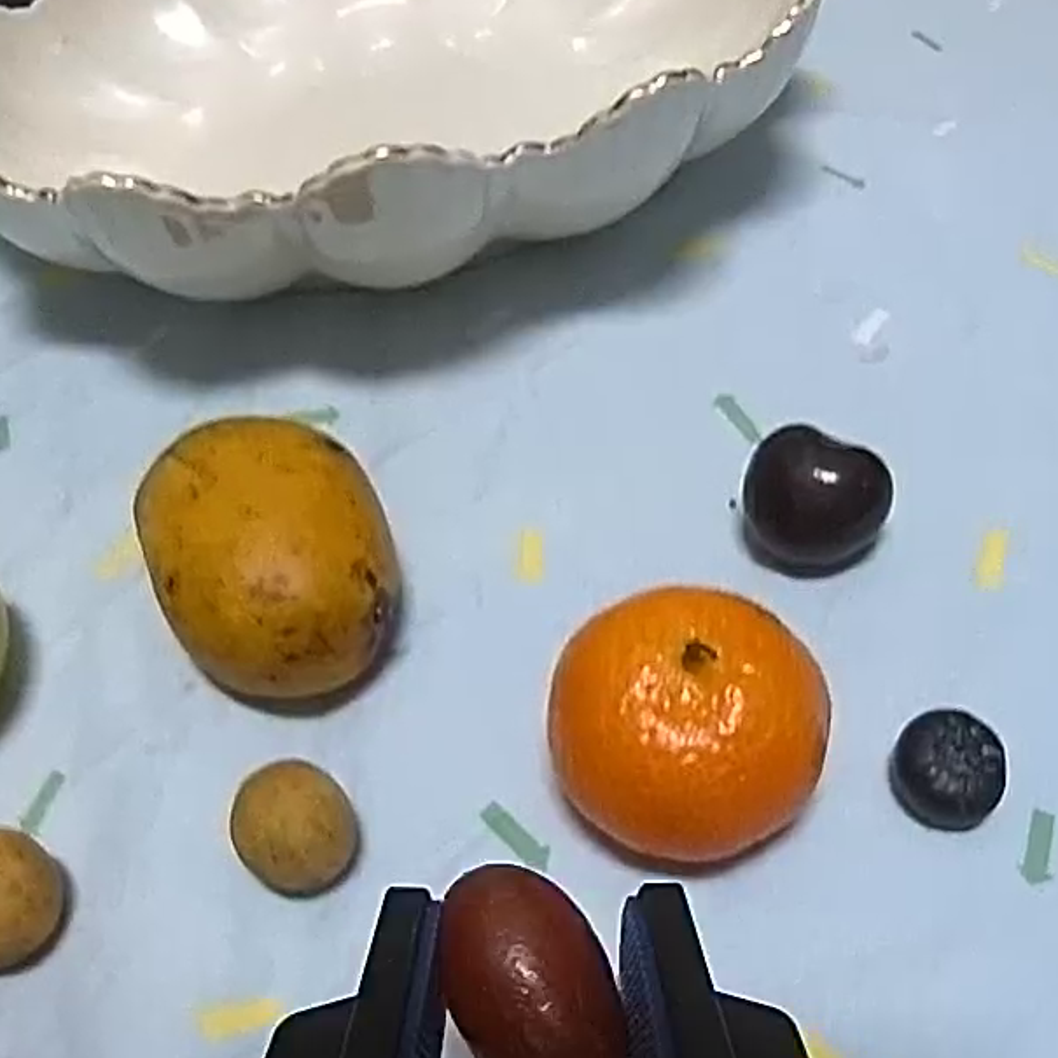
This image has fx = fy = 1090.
Question: Want the mango farther from the image centre? Push it from which side, left or right? Format: JSON
Answer: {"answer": "right"}

Question: Scanning the photo bottom row first and moving up, which gets encountered later, the blueberry or the dark cherry seen at (819, 499)? Format: JSON
Answer: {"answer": "the dark cherry"}

Question: After turning this image a quarter turn clockwise, is the mango above or below the blueberry? Format: JSON
Answer: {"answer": "above"}

Question: Suppose the small dark red oval fruit seen at (532, 1006) and the mango traded containers that were each made to measure. Which would end up with spare room, the small dark red oval fruit seen at (532, 1006) or the mango? Format: JSON
Answer: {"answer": "the small dark red oval fruit"}

Question: Scanning the photo from the right edge inward, does the blueberry show up earlier than the small dark red oval fruit seen at (532, 1006)? Format: JSON
Answer: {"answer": "yes"}

Question: The arm must reach the small dark red oval fruit seen at (532, 1006), starting from the dark cherry seen at (819, 499); which direction across the image is that, right or left? Format: JSON
Answer: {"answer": "left"}

